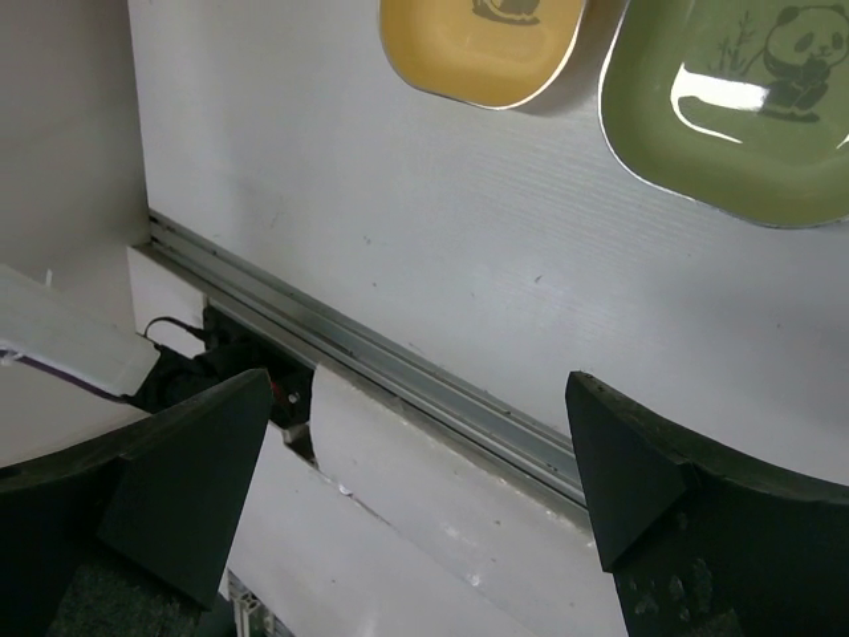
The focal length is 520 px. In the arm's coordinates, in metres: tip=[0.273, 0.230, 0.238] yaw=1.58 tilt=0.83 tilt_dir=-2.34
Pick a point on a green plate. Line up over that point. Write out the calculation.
Green plate: pixel (723, 98)
Where the gripper would land: (654, 254)
Gap right in the image ~ 0.026 m
Gap up in the image ~ 0.086 m
Image right, in the arm's axes = (cos(yaw), sin(yaw)) = (cos(1.58), sin(1.58)) = (-0.009, 1.000)
Image up, in the arm's axes = (-sin(yaw), cos(yaw)) = (-1.000, -0.009)
Move = gap right * image right + gap up * image up = 0.026 * (-0.009, 1.000) + 0.086 * (-1.000, -0.009) = (-0.086, 0.025) m
Goal = tip + move = (0.273, 0.230) + (-0.086, 0.025) = (0.187, 0.255) m
Length of the move = sqrt((-0.086)**2 + 0.025**2) = 0.090 m
Lined up before the move (within 0.02 m)? 0.090 >= 0.02, so no
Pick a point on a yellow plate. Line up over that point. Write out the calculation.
Yellow plate: pixel (491, 53)
Where the gripper would land: (654, 254)
Gap right in the image ~ -0.114 m
Gap up in the image ~ 0.118 m
Image right, in the arm's axes = (cos(yaw), sin(yaw)) = (cos(1.58), sin(1.58)) = (-0.009, 1.000)
Image up, in the arm's axes = (-sin(yaw), cos(yaw)) = (-1.000, -0.009)
Move = gap right * image right + gap up * image up = -0.114 * (-0.009, 1.000) + 0.118 * (-1.000, -0.009) = (-0.117, -0.115) m
Goal = tip + move = (0.273, 0.230) + (-0.117, -0.115) = (0.156, 0.115) m
Length of the move = sqrt((-0.117)**2 + (-0.115)**2) = 0.164 m
Lined up before the move (within 0.02 m)? 0.164 >= 0.02, so no
